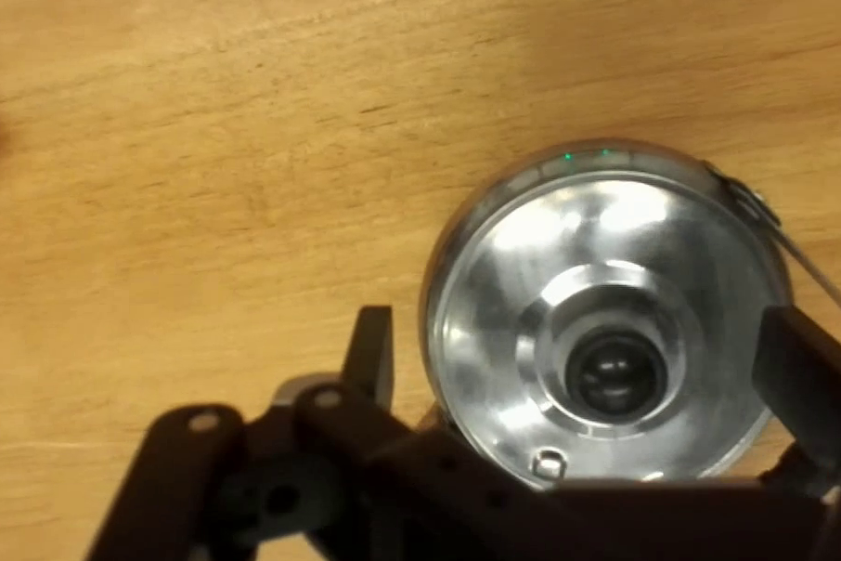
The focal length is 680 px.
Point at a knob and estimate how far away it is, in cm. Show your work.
Position in the image: (614, 373)
Edge pixels: (566, 375), (666, 375)
Size in pixels = 666 - 566 = 100 px
Physical size ≈ 2.4 cm
Distance = focal length * physical size / size in pixels = 680 * 2.4 / 100 = 16.3 cm
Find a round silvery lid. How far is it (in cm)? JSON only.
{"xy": [502, 290], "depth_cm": 17.9}
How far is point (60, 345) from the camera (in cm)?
29.2
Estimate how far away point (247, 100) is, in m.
0.264
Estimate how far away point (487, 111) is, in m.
0.254
